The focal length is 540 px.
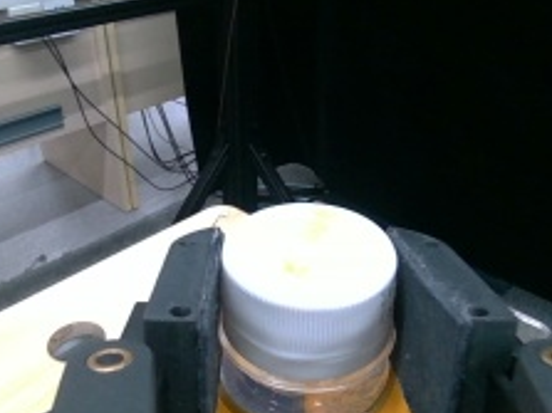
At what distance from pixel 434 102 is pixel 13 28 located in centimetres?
93.1

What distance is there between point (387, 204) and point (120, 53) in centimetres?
87.4

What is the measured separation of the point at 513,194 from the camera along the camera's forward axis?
1.273 meters

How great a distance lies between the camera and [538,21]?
1099mm

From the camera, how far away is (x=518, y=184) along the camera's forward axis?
1256mm

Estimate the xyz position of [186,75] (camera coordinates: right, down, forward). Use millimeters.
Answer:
(-236, -343, 1428)

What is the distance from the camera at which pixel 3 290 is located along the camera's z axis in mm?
1412

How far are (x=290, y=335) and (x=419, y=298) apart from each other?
0.021m

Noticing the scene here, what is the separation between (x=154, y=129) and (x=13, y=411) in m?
1.468

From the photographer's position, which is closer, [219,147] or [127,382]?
[127,382]

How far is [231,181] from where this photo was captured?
5.208 ft

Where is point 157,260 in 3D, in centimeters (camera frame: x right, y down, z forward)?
(-12.4, 5.7, 55.3)

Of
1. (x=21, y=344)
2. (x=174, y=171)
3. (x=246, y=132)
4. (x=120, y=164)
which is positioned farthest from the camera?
(x=174, y=171)

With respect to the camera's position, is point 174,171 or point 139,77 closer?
point 139,77

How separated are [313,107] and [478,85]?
0.485 meters

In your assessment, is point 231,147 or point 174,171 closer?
point 231,147

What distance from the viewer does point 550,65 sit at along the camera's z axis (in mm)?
1116

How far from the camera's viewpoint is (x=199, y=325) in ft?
0.228

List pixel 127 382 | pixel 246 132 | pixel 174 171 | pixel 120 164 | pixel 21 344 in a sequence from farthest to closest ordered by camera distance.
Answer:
pixel 174 171 → pixel 120 164 → pixel 246 132 → pixel 21 344 → pixel 127 382

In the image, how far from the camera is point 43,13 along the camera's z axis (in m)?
1.074

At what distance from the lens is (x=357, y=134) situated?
1503 millimetres

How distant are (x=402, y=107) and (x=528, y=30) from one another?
13.27 inches

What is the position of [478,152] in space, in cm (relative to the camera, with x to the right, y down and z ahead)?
(47.1, -12.5, 128.8)
